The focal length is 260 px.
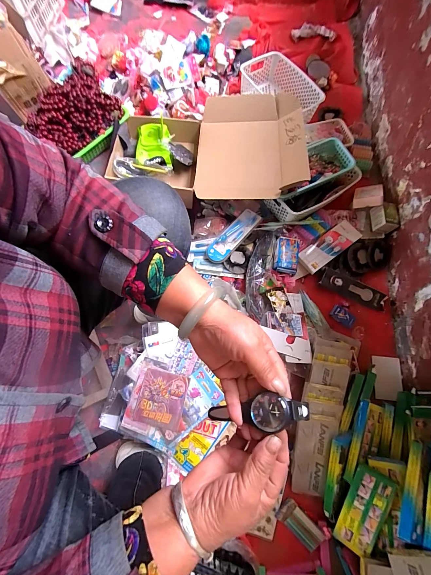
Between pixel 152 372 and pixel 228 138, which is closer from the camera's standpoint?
pixel 152 372

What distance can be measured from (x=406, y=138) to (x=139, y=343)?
100.6 cm

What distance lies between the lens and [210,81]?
3.394 ft

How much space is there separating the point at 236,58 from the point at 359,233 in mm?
865

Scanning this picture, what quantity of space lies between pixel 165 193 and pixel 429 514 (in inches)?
30.23

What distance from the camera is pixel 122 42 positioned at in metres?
1.216

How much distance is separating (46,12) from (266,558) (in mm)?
2151

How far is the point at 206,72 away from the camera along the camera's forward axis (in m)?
1.059

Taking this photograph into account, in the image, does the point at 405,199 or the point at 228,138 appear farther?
the point at 228,138

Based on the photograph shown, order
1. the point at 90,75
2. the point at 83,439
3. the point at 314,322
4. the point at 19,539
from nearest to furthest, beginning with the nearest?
1. the point at 19,539
2. the point at 83,439
3. the point at 314,322
4. the point at 90,75

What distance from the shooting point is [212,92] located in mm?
1027

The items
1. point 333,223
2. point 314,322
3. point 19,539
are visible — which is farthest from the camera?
point 333,223

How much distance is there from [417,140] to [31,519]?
1102 mm

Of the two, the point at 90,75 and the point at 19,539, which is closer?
the point at 19,539

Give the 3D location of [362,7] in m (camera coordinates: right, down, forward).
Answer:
(0.595, -1.140, 1.101)

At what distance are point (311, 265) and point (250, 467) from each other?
65.7 centimetres

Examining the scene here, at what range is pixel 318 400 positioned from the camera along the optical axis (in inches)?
24.68

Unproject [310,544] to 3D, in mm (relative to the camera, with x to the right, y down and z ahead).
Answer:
(229, 621, 603)

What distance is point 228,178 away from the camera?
863mm

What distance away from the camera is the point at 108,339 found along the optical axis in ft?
2.421

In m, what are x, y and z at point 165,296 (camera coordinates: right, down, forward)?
(-0.054, 0.010, 0.270)

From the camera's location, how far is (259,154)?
0.886m

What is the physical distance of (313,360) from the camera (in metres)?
0.655
